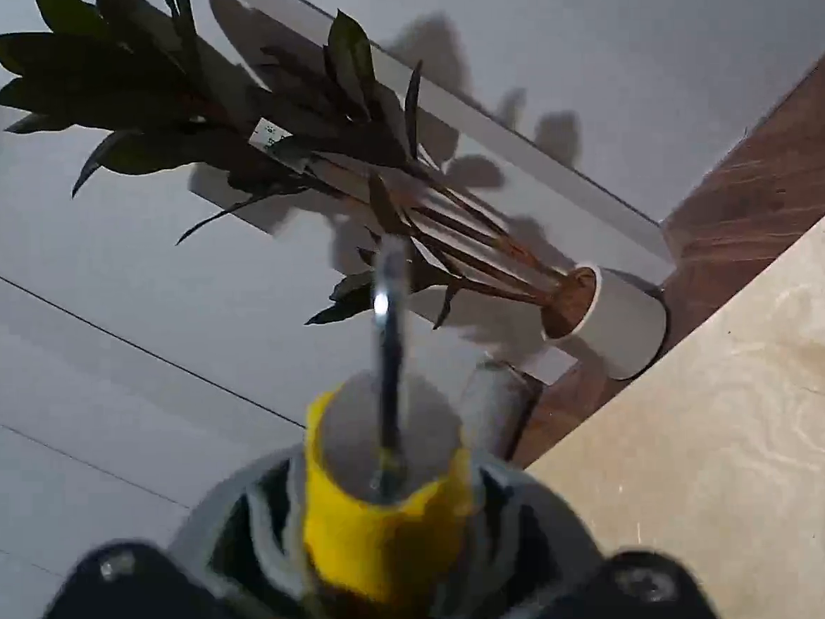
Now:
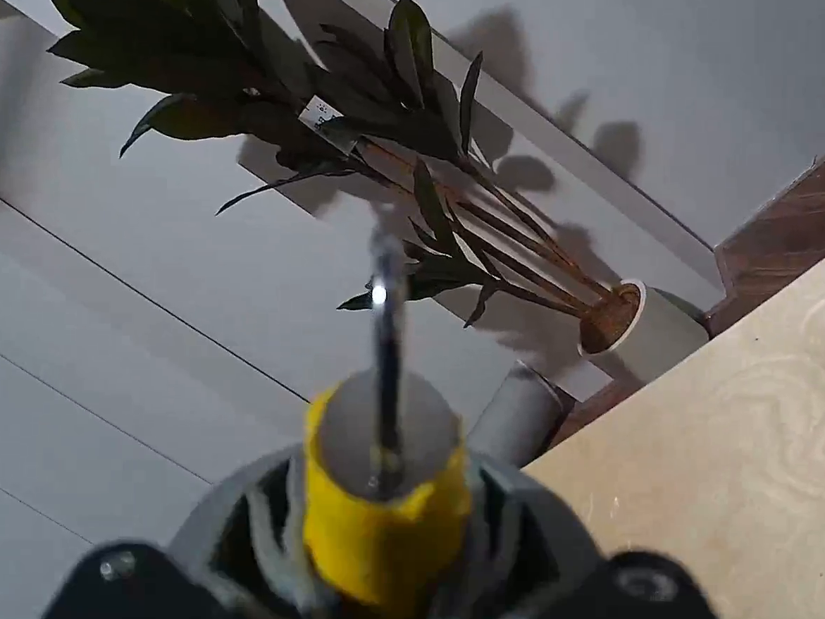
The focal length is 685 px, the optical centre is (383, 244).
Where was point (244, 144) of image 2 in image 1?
[195, 173]
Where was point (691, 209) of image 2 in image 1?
[634, 189]
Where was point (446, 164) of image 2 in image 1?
[397, 172]
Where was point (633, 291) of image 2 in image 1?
[589, 274]
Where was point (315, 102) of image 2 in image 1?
[263, 124]
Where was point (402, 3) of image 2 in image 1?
[339, 20]
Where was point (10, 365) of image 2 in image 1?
out of view
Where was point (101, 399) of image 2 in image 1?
[72, 440]
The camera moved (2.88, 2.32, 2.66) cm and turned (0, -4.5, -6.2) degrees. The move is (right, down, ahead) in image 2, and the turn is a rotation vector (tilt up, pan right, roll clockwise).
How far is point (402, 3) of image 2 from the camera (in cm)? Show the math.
Match in image 1: (339, 20)
Lens distortion: small
With the camera's turn undone = (339, 20) rotated by (0, 4.5, 6.2) degrees = (417, 20)
Parallax in y = 20 - 3 = 17 px
Pixels from centre = 20 - 244 = -224 px
Depth = (focal length * move down - pixels from centre * move ahead) / parallax = (685 * 2.32 - (-224) * 2.66) / 17 = (1589.2 - (-595.84)) / 17 = 2185.04 / 17 = 128.5 cm
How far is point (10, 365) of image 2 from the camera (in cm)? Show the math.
Match in image 1: out of view, so can't triangulate
Depth: about 224.2 cm
